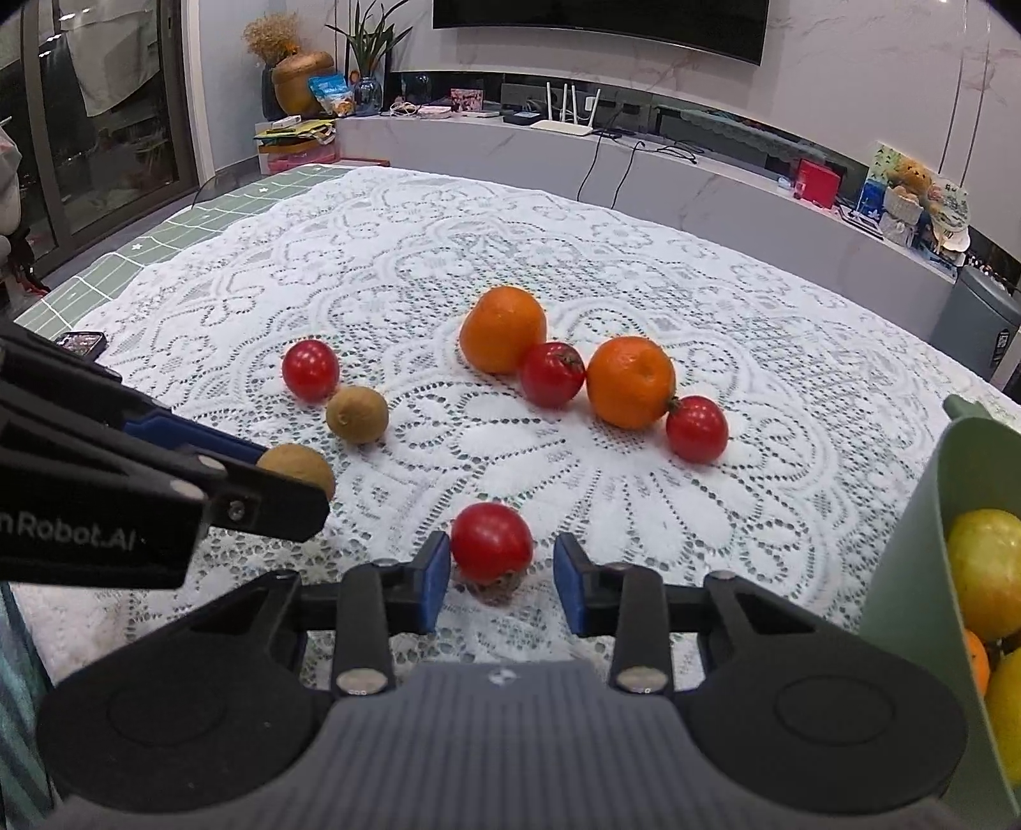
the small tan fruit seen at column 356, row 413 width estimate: 2.8cm
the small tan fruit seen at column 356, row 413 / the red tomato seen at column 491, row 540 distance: 8.4cm
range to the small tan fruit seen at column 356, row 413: 19.8cm
